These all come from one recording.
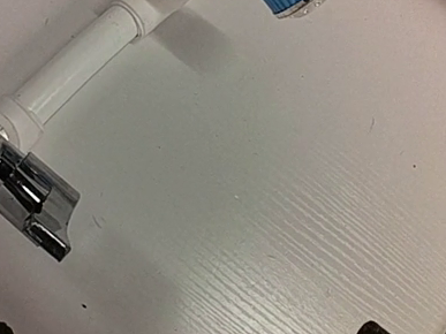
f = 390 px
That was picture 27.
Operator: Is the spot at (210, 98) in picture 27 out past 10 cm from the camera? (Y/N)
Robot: Y
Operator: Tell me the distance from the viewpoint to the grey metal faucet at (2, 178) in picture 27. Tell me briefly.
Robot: Estimated at 12.8 cm.
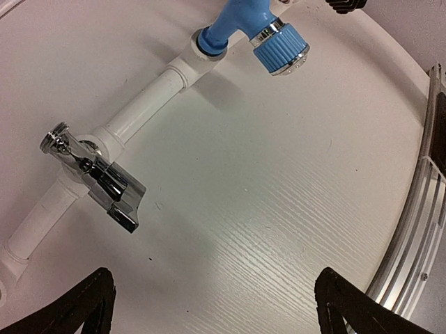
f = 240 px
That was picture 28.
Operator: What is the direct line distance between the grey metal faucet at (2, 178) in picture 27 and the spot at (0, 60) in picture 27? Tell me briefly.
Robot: That's roughly 14.1 cm.
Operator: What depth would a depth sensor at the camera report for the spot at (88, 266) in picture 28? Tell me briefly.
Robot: About 18.5 cm.
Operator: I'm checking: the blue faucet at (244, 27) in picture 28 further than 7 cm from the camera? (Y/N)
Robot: Y
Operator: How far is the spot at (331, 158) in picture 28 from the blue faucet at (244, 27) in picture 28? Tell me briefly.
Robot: I get 17.9 cm.
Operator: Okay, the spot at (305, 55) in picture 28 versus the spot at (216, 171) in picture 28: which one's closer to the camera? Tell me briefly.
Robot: The spot at (305, 55) in picture 28 is nearer.
